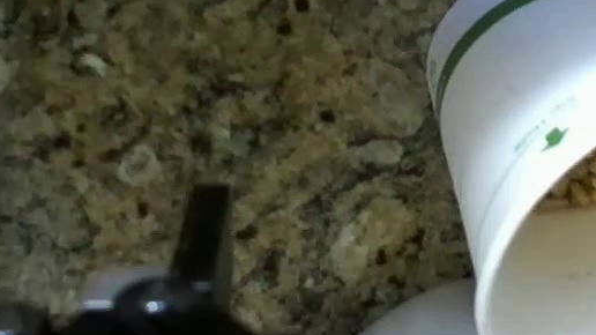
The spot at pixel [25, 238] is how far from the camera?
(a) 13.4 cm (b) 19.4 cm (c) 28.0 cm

(c) 28.0 cm

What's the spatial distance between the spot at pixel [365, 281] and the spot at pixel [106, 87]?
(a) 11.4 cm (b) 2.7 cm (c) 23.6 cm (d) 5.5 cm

(a) 11.4 cm

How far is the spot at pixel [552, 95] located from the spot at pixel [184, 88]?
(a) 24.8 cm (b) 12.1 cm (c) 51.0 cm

(b) 12.1 cm

